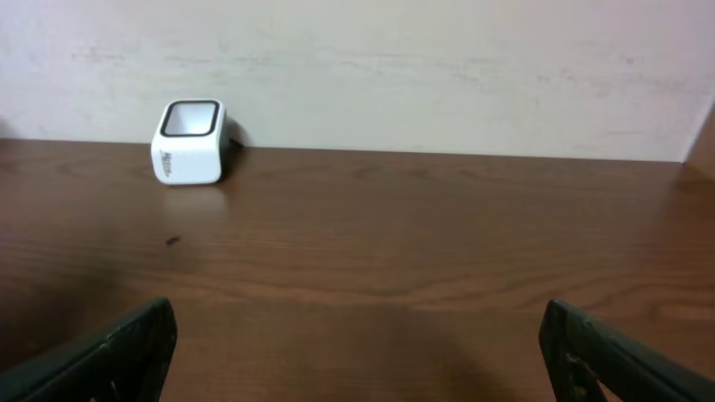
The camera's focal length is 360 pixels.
Operator: the camera and the spot at pixel (247,264) more than 88 cm apart? Yes or no?
Robot: no
Operator: Which has more distance from the camera: the spot at pixel (464,45) or the spot at pixel (207,226)?
Robot: the spot at pixel (464,45)
Operator: Depth reading at the spot at pixel (714,155), in cm?
Robot: 56.1 cm
Operator: Give me the depth of the spot at pixel (697,292). [cm]
Robot: 34.3 cm
